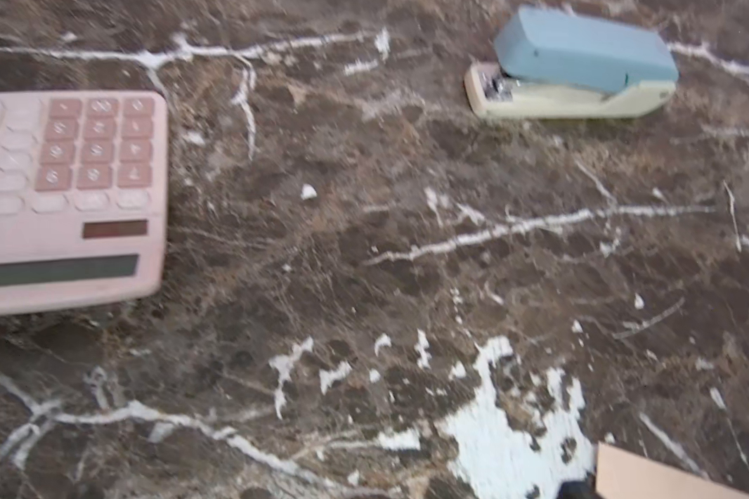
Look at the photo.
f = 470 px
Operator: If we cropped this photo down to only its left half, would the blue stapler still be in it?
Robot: no
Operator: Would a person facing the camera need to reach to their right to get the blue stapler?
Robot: no
